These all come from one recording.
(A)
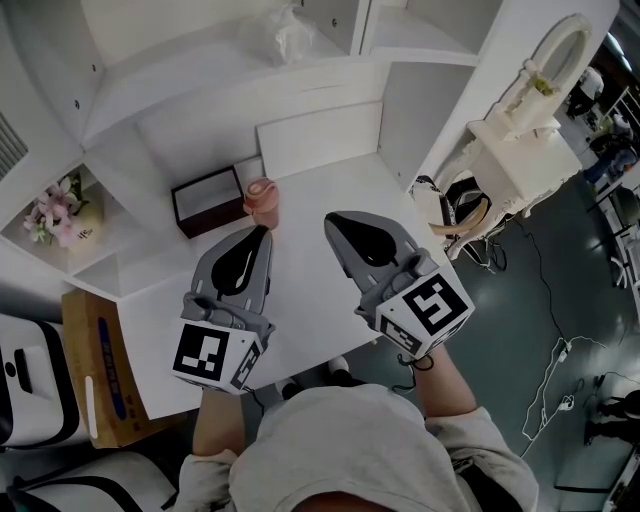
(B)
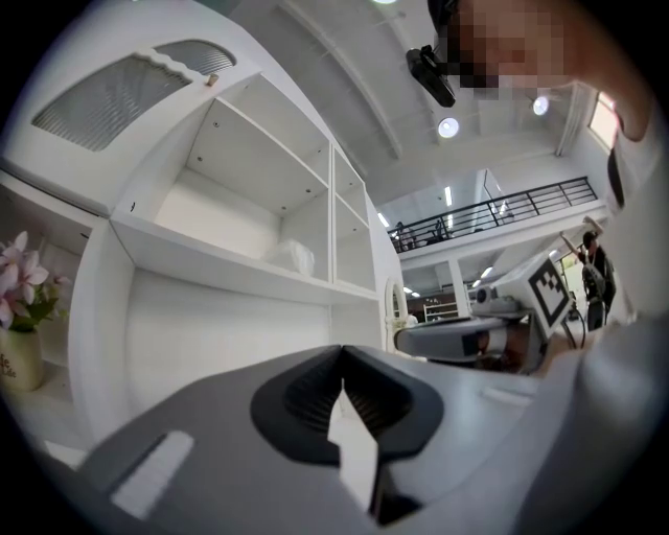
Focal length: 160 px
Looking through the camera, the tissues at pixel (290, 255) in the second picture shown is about 0.295 metres away.
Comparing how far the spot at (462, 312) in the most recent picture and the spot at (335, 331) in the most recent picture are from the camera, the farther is the spot at (462, 312) in the most recent picture.
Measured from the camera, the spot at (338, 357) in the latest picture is 0.100 metres away.
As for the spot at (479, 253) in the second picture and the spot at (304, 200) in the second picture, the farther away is the spot at (479, 253) in the second picture.
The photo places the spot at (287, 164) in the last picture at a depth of 0.379 metres.
